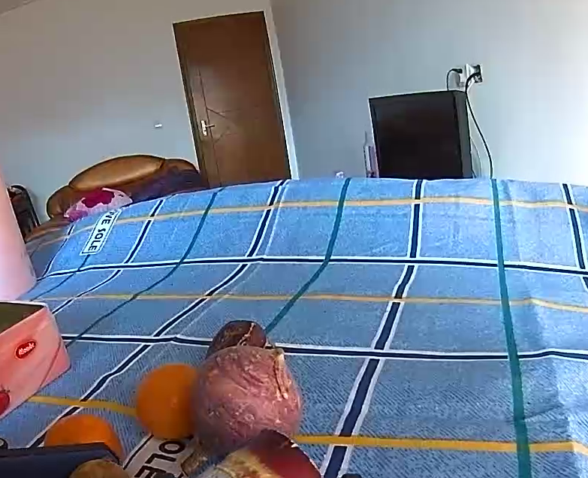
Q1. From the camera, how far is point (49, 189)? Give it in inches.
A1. 160.4 inches

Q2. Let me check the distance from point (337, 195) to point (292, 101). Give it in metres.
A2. 4.049 metres

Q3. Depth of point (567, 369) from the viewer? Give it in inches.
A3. 8.2 inches

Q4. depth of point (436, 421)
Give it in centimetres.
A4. 18.7 centimetres

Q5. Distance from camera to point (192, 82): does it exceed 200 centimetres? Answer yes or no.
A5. yes

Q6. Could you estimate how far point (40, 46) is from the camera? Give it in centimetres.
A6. 376.9 centimetres

